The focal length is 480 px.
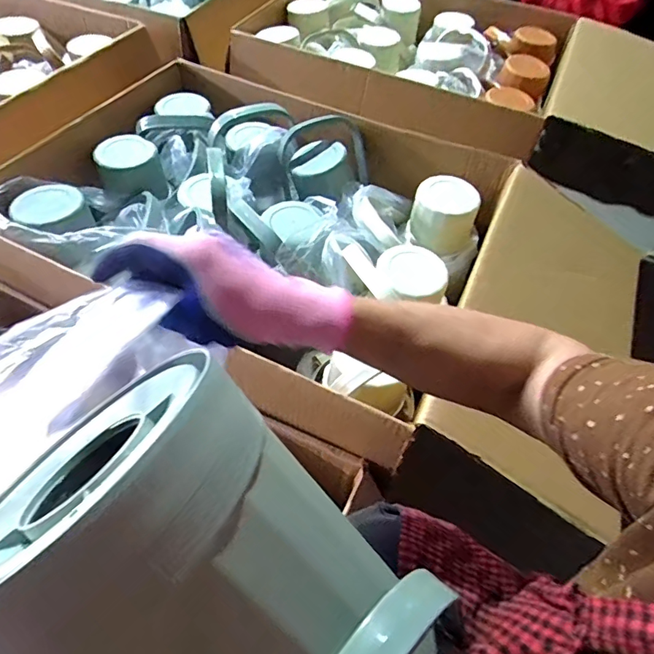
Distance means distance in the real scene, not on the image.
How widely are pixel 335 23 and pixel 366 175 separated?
24.03 inches

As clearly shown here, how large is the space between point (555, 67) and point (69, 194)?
1136mm

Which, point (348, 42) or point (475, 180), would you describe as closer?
point (475, 180)

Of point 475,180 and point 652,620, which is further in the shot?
point 475,180

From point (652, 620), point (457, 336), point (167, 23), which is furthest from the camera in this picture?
point (167, 23)

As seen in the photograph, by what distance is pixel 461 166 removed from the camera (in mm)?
820

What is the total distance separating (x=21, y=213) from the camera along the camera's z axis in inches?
27.64

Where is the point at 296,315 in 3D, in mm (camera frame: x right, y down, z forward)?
(-21, -8, 324)

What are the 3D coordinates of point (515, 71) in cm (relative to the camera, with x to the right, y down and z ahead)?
(44.1, -59.8, 111.7)

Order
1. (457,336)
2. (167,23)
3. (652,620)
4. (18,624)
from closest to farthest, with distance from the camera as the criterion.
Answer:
(18,624) → (652,620) → (457,336) → (167,23)

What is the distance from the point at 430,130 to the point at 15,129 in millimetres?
804

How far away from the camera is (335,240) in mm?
657

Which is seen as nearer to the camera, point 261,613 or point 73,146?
point 261,613

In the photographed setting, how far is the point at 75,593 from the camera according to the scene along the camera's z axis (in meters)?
0.18

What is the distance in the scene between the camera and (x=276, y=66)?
107.7 centimetres

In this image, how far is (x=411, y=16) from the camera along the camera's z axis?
4.088ft

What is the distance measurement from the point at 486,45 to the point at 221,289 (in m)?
1.15

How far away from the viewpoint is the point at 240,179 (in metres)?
0.77

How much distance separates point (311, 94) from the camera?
1074 millimetres

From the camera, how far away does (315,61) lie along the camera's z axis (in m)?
1.03

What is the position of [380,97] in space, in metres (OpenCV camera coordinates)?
(0.114, -0.486, 1.010)

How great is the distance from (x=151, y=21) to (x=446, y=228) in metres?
0.90

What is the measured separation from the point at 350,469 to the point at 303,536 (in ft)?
1.22
